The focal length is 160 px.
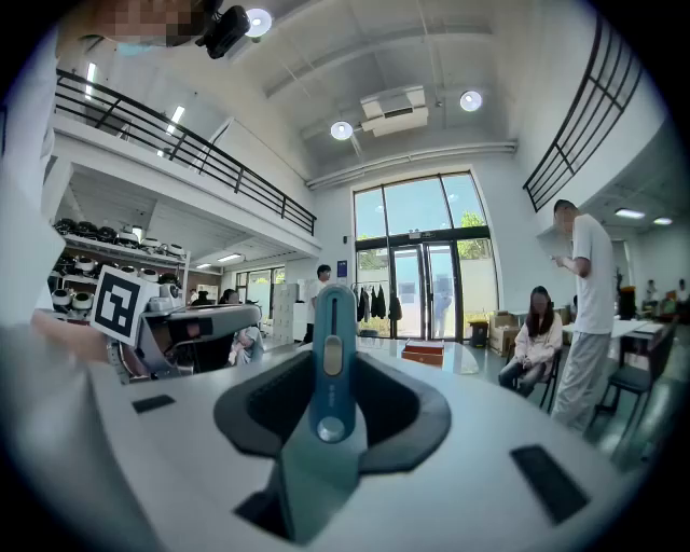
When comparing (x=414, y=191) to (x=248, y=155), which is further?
(x=414, y=191)

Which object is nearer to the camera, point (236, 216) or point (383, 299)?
point (236, 216)

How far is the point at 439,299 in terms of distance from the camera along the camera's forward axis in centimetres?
331.8

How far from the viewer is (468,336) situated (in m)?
2.871

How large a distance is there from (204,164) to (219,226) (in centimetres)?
127.3

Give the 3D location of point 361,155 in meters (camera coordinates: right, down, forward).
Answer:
(0.655, -3.260, 3.817)

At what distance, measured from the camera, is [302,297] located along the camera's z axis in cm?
429.8

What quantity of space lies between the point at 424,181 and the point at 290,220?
3.677 meters

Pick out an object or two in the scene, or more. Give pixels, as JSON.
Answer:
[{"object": "blue utility knife", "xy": [330, 355]}]

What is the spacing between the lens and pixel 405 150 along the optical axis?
11.361ft

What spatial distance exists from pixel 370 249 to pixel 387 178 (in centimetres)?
201.7

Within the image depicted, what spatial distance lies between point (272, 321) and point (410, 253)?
4520mm

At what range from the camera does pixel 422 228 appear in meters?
3.640

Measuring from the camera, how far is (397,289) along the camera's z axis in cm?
379.5

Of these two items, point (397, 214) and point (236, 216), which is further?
point (397, 214)

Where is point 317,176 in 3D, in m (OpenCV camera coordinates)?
(-0.636, -3.139, 4.656)

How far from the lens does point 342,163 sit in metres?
4.340

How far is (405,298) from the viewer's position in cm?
368.0
